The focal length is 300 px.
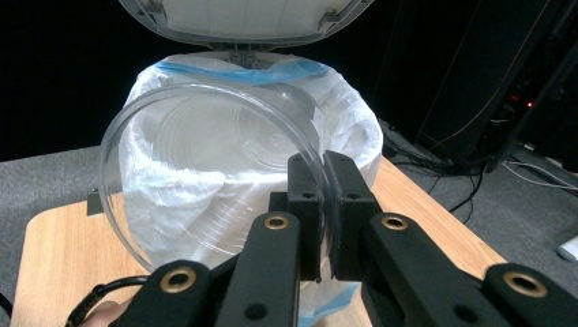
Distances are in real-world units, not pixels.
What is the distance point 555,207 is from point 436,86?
86.8 cm

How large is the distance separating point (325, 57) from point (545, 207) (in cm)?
133.1

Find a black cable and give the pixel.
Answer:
(87, 305)

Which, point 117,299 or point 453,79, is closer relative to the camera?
point 117,299

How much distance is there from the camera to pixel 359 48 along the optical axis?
1398 millimetres

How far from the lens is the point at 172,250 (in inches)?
7.57

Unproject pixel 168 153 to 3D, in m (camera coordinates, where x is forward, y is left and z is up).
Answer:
(0.172, 0.070, 0.006)

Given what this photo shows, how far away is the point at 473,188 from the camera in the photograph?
5.040 ft

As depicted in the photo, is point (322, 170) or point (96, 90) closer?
point (322, 170)

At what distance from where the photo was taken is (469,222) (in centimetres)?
134.9

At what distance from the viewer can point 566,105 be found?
164.7 centimetres

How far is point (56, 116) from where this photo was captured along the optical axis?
1.098 meters

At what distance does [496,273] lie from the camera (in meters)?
0.056

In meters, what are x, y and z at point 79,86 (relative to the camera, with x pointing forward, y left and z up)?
(1.077, 0.765, 0.281)

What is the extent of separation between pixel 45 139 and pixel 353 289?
131.4 cm

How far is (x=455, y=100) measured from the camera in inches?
54.26

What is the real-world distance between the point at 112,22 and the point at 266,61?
0.990 m

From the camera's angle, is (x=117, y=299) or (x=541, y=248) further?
(x=541, y=248)
